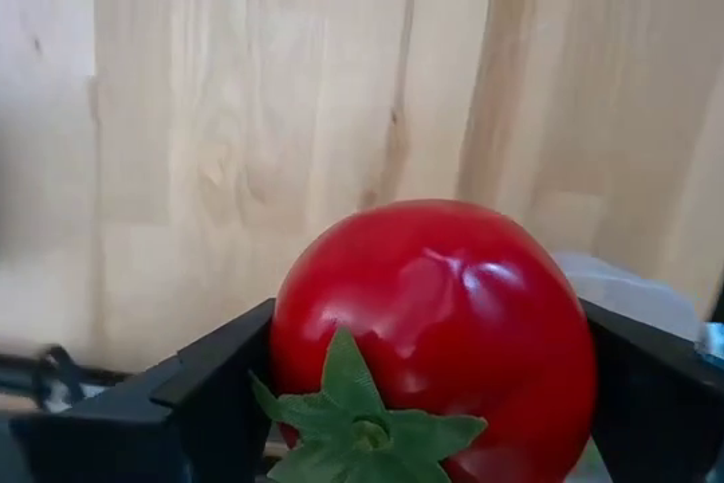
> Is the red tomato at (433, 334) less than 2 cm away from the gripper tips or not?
No
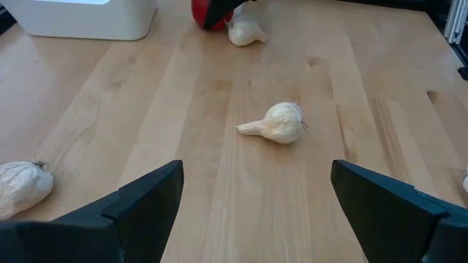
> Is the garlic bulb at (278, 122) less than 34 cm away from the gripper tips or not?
Yes
